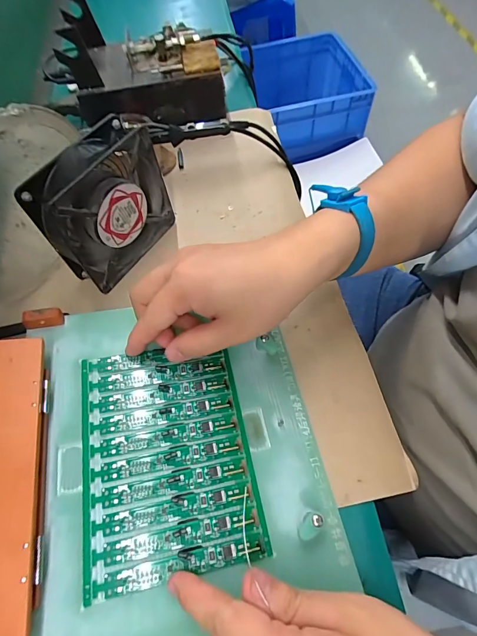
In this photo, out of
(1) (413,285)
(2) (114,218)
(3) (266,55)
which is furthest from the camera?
(3) (266,55)

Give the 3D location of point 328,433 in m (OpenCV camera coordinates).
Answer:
(0.073, 0.093, 0.292)

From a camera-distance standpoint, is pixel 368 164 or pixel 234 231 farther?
pixel 368 164

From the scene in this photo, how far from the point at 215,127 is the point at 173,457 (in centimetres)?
35.3

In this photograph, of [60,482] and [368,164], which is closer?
[60,482]

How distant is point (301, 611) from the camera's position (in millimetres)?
188

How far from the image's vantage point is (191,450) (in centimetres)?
27.1

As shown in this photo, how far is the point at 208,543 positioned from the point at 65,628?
9.2 cm

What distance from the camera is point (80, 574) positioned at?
227 millimetres

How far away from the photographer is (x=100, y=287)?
1.195 ft

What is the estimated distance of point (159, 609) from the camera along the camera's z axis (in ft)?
0.725

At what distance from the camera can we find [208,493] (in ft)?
0.844

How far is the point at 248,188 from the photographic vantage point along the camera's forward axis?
1.414 ft

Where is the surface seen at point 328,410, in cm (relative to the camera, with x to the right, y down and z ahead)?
(7.5, 7.8, 30.3)

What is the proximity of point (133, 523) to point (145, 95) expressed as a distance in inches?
18.21

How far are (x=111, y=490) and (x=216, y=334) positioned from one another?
131mm

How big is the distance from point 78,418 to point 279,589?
181 mm

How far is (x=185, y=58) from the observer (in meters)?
0.444

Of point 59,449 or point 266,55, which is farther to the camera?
point 266,55

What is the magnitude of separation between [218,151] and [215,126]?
0.048m

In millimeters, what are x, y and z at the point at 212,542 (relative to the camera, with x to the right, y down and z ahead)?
(-18, 151, 242)

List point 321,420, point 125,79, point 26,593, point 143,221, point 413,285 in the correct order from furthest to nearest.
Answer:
point 413,285, point 125,79, point 143,221, point 321,420, point 26,593

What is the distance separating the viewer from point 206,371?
0.304 m
